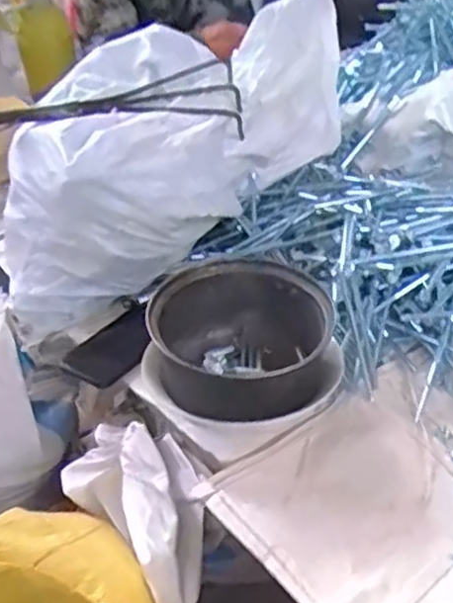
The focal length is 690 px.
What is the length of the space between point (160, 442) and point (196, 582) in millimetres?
157

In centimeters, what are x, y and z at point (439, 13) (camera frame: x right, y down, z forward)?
(31.6, -42.5, 104.8)

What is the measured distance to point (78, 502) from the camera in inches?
29.39

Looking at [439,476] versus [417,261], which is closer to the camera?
[439,476]

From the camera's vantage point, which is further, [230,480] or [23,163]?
[23,163]

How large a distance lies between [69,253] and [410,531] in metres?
0.47

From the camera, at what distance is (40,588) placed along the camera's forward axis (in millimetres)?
539

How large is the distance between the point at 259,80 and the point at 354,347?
369 millimetres

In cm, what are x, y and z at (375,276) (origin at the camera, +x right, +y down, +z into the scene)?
(16.6, -2.8, 76.6)

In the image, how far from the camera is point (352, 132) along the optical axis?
0.98 m

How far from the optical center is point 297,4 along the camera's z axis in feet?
3.02

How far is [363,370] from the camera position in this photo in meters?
0.71

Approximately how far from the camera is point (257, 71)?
2.882 feet

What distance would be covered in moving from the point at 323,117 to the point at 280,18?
0.13 meters

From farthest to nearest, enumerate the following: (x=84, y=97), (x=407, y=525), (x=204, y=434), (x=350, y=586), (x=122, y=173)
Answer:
1. (x=84, y=97)
2. (x=122, y=173)
3. (x=204, y=434)
4. (x=407, y=525)
5. (x=350, y=586)

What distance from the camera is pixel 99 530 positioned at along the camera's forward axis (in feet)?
2.31

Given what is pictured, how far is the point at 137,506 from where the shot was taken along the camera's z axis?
2.179ft

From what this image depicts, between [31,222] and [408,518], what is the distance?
0.52 meters

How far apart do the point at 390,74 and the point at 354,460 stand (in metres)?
0.65

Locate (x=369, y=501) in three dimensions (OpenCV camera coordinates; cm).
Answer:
(12.4, 17.3, 58.0)

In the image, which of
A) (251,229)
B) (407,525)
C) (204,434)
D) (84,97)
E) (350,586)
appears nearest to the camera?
(350,586)

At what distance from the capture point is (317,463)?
0.62m

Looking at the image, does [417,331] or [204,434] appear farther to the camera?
[417,331]
